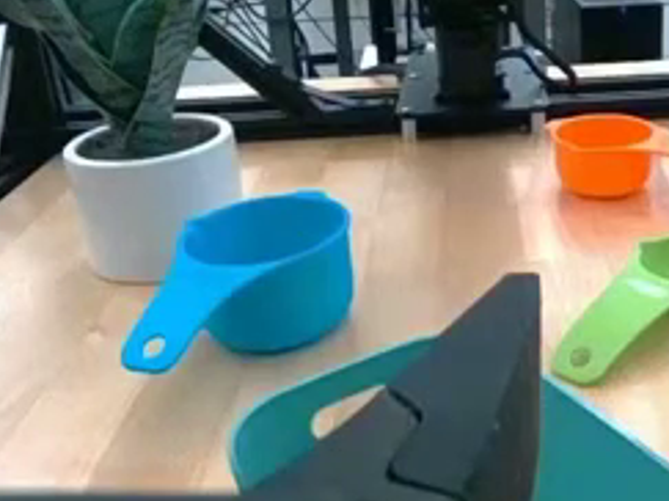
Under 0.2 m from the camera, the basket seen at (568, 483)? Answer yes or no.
no
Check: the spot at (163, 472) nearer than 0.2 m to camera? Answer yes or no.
no
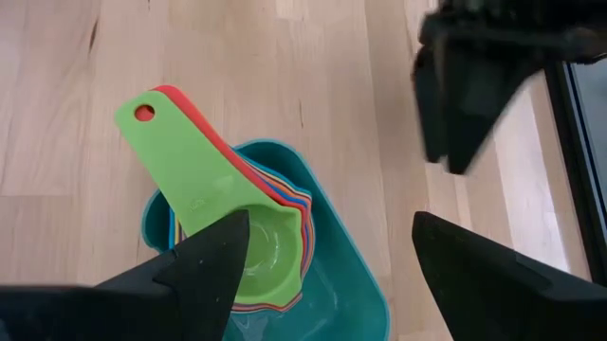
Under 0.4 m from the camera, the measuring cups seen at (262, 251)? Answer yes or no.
yes
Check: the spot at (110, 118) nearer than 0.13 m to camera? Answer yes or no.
no
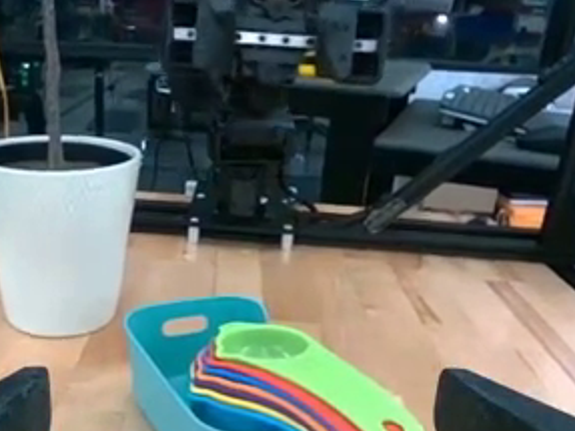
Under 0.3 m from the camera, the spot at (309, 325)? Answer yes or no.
no
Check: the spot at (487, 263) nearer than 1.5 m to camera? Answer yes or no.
yes
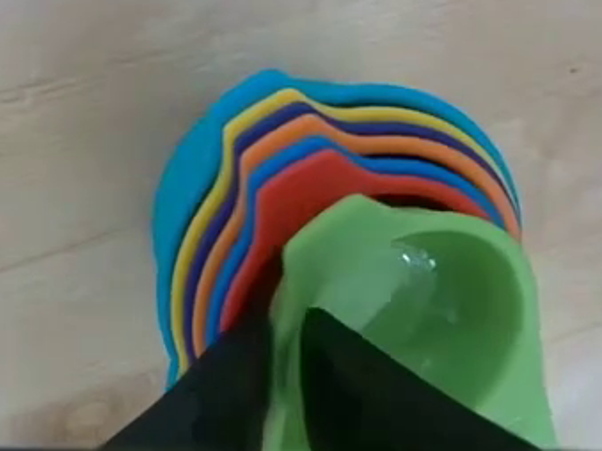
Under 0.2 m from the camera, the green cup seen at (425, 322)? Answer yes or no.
yes
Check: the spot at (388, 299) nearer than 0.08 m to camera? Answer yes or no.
no
